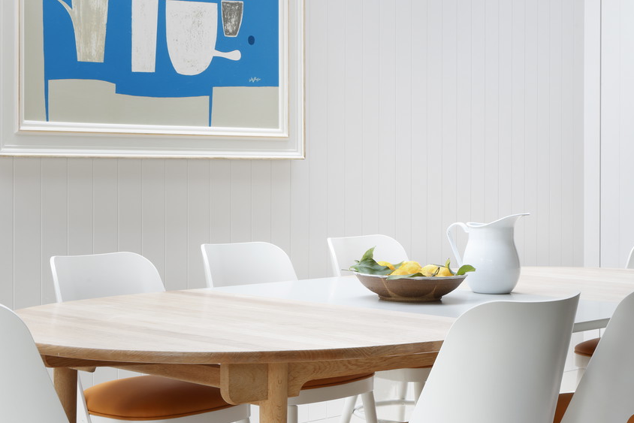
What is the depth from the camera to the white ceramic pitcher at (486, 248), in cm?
273.0
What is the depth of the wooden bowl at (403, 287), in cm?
261.7
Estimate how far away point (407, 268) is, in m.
2.635
